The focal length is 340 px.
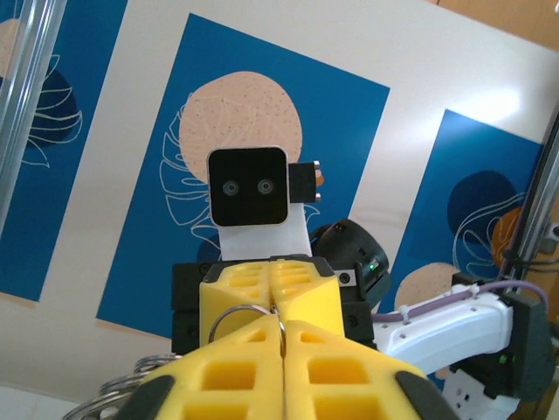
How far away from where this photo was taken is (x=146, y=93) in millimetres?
649

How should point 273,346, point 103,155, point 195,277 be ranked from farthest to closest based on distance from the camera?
point 103,155 → point 195,277 → point 273,346

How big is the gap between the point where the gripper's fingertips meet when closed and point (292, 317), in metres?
0.006

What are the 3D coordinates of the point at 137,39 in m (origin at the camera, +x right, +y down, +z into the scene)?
(-0.268, -0.318, 0.640)

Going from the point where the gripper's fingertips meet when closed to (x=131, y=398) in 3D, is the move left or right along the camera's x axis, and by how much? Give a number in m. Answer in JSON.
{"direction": "left", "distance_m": 0.027}

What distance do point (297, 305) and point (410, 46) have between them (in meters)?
0.73

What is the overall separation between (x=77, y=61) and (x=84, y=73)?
0.077 ft

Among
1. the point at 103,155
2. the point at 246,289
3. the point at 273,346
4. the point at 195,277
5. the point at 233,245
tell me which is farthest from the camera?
the point at 103,155

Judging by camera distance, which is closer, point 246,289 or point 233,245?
point 246,289

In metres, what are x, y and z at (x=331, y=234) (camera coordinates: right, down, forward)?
(0.041, 0.020, 0.274)

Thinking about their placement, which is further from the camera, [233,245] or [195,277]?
[233,245]

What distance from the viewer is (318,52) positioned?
0.67 meters

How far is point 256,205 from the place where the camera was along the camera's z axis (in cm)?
18.6

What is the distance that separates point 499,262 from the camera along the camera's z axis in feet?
2.41

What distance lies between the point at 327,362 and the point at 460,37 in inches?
32.14

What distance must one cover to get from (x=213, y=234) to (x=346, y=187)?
28.2 centimetres

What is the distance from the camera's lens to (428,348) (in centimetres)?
31.4

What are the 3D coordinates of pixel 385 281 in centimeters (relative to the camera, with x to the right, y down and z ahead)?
(8.6, 5.8, 27.8)

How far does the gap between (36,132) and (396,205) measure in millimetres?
712

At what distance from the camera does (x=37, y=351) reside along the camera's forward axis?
66.7 cm

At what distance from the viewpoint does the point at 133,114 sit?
650 millimetres

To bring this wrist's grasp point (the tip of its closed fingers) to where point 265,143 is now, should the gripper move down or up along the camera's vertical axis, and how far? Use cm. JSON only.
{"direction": "up", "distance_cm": 16.5}

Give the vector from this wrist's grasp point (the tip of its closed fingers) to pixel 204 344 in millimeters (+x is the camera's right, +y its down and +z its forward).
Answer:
(-26, 9, 18)

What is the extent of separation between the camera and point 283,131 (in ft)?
2.22

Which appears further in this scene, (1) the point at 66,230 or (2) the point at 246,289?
(1) the point at 66,230

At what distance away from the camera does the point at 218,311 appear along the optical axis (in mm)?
106

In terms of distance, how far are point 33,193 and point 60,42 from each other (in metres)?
0.29
